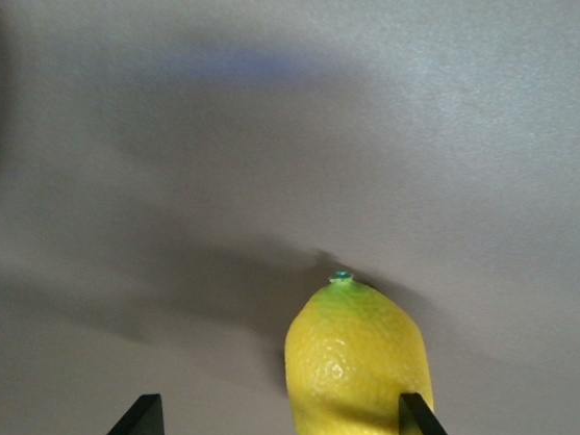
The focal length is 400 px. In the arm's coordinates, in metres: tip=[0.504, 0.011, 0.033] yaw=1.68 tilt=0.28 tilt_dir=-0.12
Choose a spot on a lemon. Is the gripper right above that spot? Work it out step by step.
Lemon: at (357, 390)
Spot straight below the gripper: (282, 398)
Offset right in the picture ~ 0.029 m
Offset up in the picture ~ 0.019 m
Picture right, in the arm's axes = (cos(yaw), sin(yaw)) = (cos(1.68), sin(1.68)) = (-0.109, 0.994)
Picture up, in the arm's axes = (-sin(yaw), cos(yaw)) = (-0.994, -0.109)
Move = offset right * picture right + offset up * picture up = 0.029 * (-0.109, 0.994) + 0.019 * (-0.994, -0.109) = (-0.022, 0.027) m
Goal = tip + move = (0.504, 0.011) + (-0.022, 0.027) = (0.482, 0.038) m
Distance to move = sqrt((-0.022)**2 + 0.027**2) = 0.035 m
Lined up (within 0.02 m)? 0.035 >= 0.02, so no
